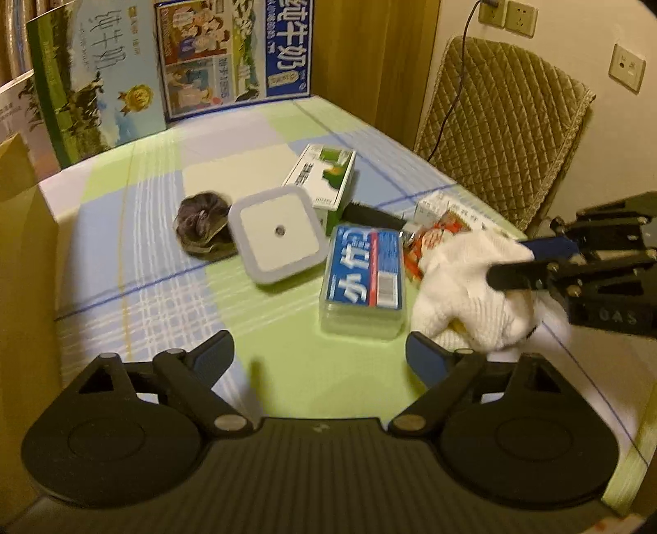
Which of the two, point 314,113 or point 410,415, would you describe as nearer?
point 410,415

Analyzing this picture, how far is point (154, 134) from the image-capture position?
426 millimetres

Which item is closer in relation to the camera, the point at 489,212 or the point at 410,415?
the point at 410,415

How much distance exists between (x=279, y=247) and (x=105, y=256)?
0.177m

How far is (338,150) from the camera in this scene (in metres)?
0.324

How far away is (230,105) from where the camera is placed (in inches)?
19.36

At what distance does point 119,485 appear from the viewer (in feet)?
0.112

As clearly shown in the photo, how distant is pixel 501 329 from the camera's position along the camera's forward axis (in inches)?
6.36

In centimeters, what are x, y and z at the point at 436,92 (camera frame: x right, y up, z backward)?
(32.1, 46.6, -71.7)

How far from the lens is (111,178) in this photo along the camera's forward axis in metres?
0.334

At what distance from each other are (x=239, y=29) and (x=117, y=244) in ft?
1.336

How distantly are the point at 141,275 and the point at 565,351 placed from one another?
1.200 feet

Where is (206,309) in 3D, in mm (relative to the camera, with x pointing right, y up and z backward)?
(-84, -35, -212)

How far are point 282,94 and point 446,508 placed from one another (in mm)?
610

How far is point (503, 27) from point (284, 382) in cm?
89.1

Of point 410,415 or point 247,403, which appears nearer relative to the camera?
point 410,415

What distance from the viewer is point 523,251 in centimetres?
17.3

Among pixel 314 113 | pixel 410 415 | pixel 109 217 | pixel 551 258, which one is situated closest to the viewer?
pixel 410 415

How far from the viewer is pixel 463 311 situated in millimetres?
165

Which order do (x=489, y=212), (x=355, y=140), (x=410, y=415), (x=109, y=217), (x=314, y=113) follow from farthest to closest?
(x=314, y=113) → (x=355, y=140) → (x=489, y=212) → (x=109, y=217) → (x=410, y=415)

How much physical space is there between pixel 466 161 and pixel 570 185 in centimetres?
29.7

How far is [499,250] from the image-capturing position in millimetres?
179

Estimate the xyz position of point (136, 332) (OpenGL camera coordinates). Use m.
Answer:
(-0.136, -0.053, -0.192)
